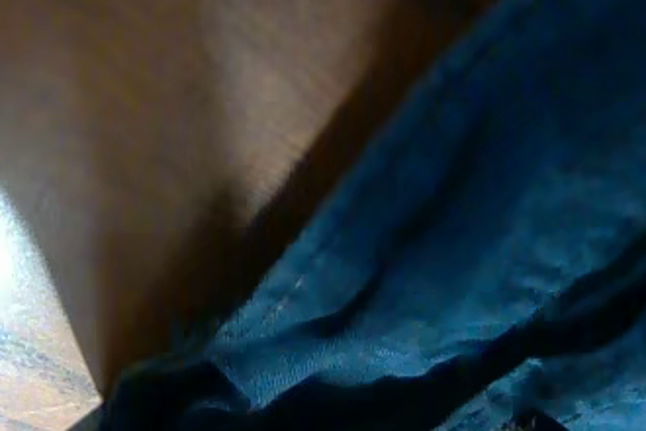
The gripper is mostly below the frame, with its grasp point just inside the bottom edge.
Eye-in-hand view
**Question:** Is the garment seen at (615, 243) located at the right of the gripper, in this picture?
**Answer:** yes

